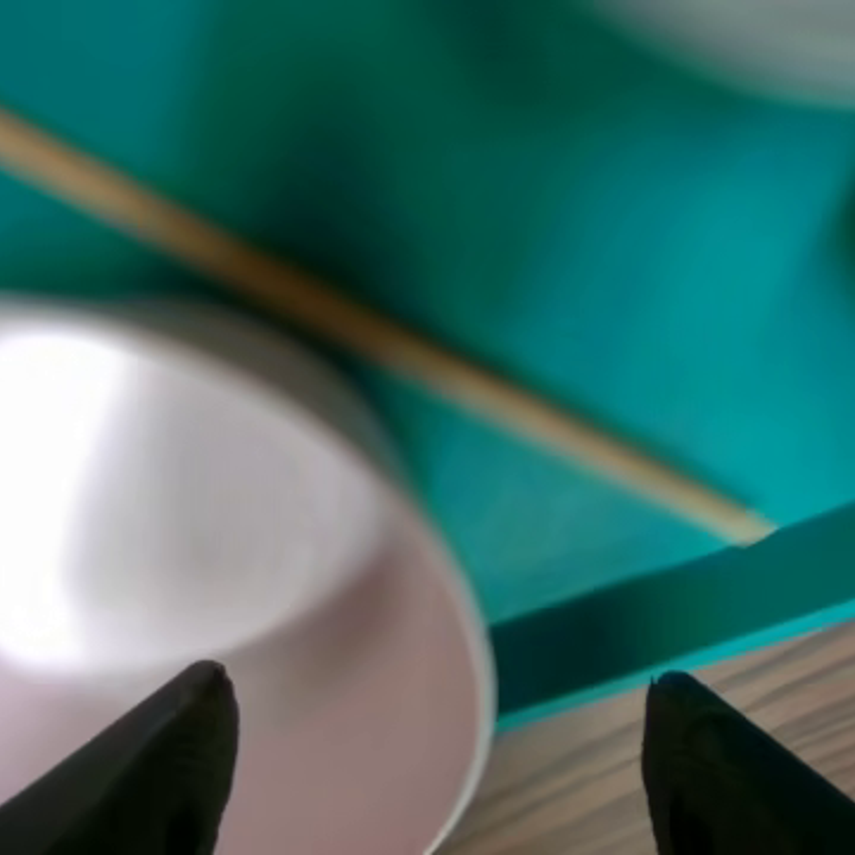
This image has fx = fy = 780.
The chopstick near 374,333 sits 66 mm from the gripper's fingertips.
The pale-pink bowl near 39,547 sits 96 mm from the gripper's fingertips.
